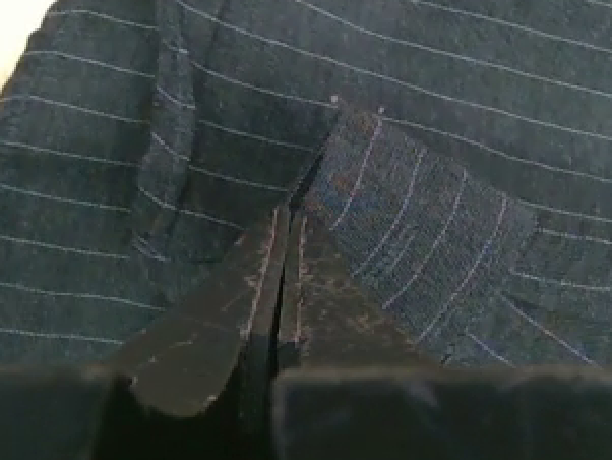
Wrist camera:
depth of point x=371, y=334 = 9 centimeters.
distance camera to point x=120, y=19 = 19 centimeters.
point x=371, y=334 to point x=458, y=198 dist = 12 centimeters.
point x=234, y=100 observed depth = 19 centimeters.
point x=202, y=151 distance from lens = 19 centimeters.
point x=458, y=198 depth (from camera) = 20 centimeters.
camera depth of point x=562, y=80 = 21 centimeters.
